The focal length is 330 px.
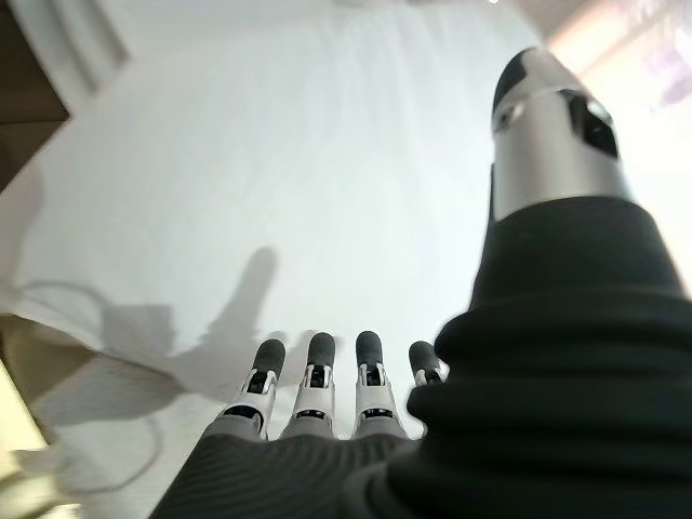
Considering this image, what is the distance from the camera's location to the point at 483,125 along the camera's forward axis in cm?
46.0

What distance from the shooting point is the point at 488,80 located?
52.5 cm

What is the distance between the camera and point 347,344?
0.24m

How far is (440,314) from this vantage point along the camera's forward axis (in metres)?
0.28

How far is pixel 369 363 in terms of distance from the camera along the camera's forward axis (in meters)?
0.12

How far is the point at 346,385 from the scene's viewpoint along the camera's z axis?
8.90 inches

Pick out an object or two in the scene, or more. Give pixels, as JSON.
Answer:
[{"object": "duvet", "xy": [270, 162]}]

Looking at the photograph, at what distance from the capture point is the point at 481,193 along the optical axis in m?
0.39

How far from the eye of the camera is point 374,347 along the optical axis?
130 millimetres

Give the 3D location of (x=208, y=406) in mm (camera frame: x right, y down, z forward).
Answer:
(-108, 117, 272)
